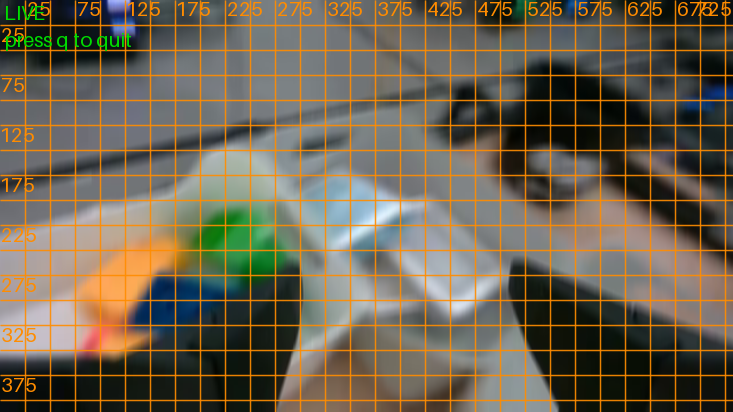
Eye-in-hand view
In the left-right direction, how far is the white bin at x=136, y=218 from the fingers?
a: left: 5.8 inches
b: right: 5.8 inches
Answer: a
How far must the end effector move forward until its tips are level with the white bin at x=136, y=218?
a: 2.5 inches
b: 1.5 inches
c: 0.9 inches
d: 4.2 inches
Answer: d
